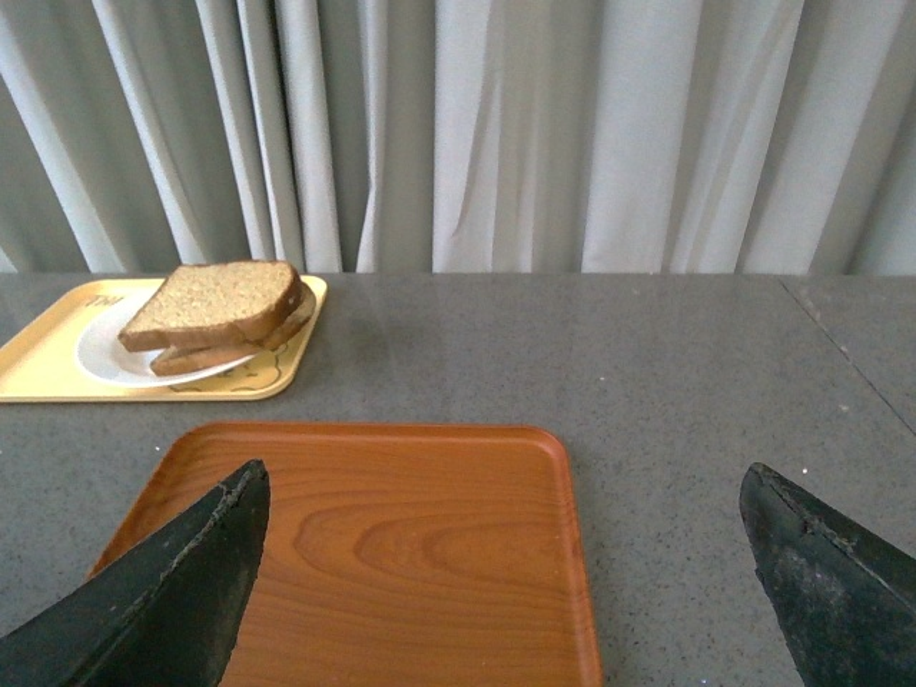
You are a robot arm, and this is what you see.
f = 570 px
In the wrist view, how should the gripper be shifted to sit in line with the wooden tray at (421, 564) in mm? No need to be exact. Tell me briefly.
Correction is 32 mm to the left and 230 mm down.
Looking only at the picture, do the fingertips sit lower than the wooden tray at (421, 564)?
No.
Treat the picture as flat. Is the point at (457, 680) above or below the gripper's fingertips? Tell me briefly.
In the picture, the point at (457, 680) is below the gripper's fingertips.
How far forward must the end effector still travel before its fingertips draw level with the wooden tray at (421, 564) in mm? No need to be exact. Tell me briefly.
169 mm ahead.
